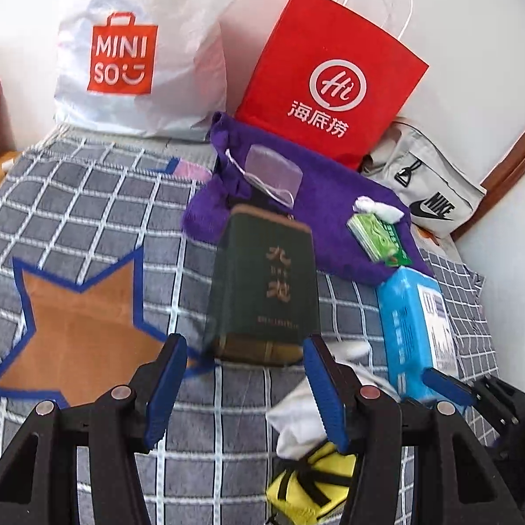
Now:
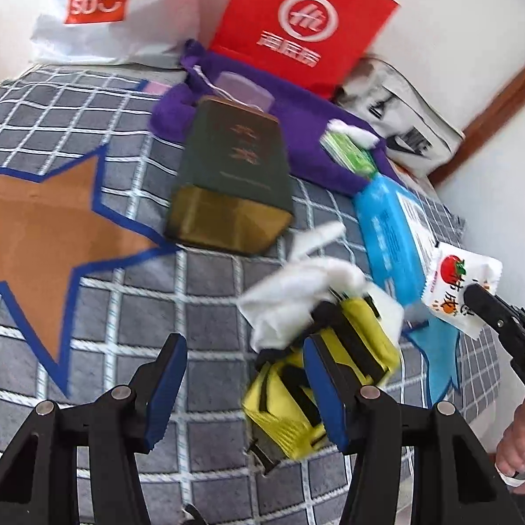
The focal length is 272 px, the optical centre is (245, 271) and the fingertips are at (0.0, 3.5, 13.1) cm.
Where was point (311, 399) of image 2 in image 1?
[321, 489]
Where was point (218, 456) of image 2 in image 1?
out of view
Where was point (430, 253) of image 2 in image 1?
[443, 344]
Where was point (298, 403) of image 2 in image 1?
[310, 496]
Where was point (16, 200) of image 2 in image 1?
[57, 308]
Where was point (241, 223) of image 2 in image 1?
[272, 348]
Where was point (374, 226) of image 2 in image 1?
[393, 320]
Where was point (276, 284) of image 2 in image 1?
[300, 404]
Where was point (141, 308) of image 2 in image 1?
[185, 421]
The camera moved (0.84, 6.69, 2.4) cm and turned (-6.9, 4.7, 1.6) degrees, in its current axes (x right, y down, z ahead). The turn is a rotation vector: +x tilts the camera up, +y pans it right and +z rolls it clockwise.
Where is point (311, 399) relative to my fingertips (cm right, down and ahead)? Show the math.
Same point in image 1: (321, 489)
Lens distortion: too large to triangulate
Depth by eye: about 14.8 cm
Right of the camera: about 4.0 cm
Down from the camera: about 7.7 cm
Offset = (right, down, depth) - fingertips = (4.0, 7.7, 14.8) - (0.0, 3.5, 13.1) = (4.0, 4.2, 1.7) cm
Is that point where the fingertips would close? no
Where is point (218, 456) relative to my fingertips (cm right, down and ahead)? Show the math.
Same point in image 1: out of view, so can't triangulate
Depth by eye: about 13.6 cm
Right of the camera: about -1.6 cm
Down from the camera: about 11.2 cm
Offset = (right, down, depth) - fingertips = (-1.6, 11.2, 13.6) - (0.0, 3.5, 13.1) = (-1.6, 7.7, 0.5) cm
Is that point where the fingertips would close? no
